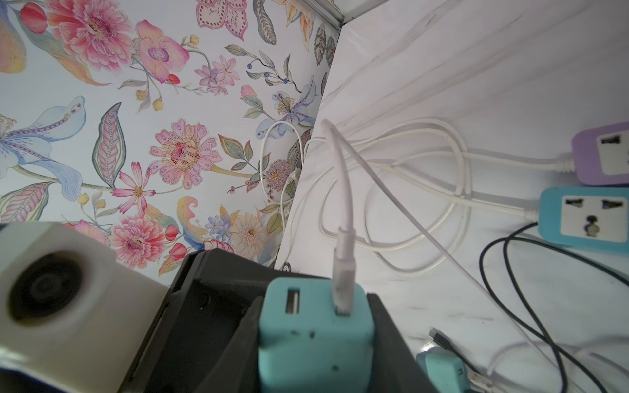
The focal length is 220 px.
distance camera the teal plastic charger block at x=313, y=336
A) 7.1 cm
B) 26.1 cm
C) 13.6 cm
D) 50.2 cm
A
Can you tell how far the spot at pixel x=560, y=102 is from the camera?
A) 5.6 cm
B) 23.4 cm
C) 11.5 cm
B
Nearer to camera: the spot at pixel x=520, y=121, or the spot at pixel x=135, y=109?
A) the spot at pixel x=135, y=109
B) the spot at pixel x=520, y=121
B
What's the range from the camera to the spot at pixel x=277, y=209?
A) 32.1 cm
B) 68.7 cm
B
How far into the scene is the spot at pixel x=452, y=47, counting from the camera?
A) 33.9 cm
B) 22.7 cm
A
Which of these two is further from the camera: the spot at pixel x=426, y=181, the spot at pixel x=378, y=304?
A) the spot at pixel x=378, y=304
B) the spot at pixel x=426, y=181
B
